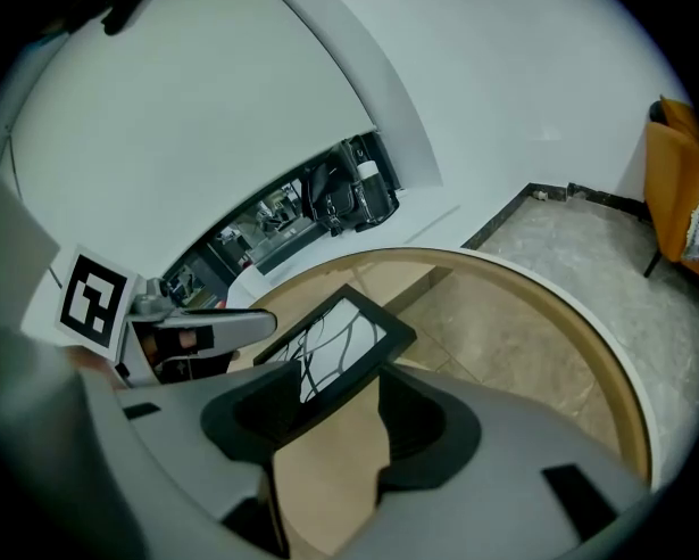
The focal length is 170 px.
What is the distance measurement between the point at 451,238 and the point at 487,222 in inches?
11.51

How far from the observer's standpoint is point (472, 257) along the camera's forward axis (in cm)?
16.4

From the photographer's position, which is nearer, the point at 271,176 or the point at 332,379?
the point at 332,379

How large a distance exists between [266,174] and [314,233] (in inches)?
12.39

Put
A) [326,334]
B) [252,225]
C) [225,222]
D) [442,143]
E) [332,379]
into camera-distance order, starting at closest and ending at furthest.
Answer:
1. [332,379]
2. [326,334]
3. [442,143]
4. [225,222]
5. [252,225]

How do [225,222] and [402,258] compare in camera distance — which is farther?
[225,222]

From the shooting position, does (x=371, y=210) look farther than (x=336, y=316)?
Yes

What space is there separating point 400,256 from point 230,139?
25.15 inches

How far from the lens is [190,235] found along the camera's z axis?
17.78 inches

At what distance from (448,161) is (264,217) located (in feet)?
2.627

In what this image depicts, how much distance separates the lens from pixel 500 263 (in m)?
0.135

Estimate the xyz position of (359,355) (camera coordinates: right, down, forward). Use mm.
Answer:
(9, 63, 137)

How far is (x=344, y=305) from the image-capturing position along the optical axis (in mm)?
190

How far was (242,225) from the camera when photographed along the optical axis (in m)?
0.690

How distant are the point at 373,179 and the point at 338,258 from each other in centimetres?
30.9

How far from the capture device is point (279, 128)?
435 mm

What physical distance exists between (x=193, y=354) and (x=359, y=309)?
0.156 meters

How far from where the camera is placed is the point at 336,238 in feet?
2.045

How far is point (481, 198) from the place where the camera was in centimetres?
63.1

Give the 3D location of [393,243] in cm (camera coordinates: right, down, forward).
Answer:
(14.2, -11.8, 53.5)

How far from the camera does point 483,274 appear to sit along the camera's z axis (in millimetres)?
152

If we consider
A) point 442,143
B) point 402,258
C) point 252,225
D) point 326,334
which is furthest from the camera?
point 252,225

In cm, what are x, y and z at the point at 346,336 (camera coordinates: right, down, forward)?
(-0.3, 5.4, 15.9)
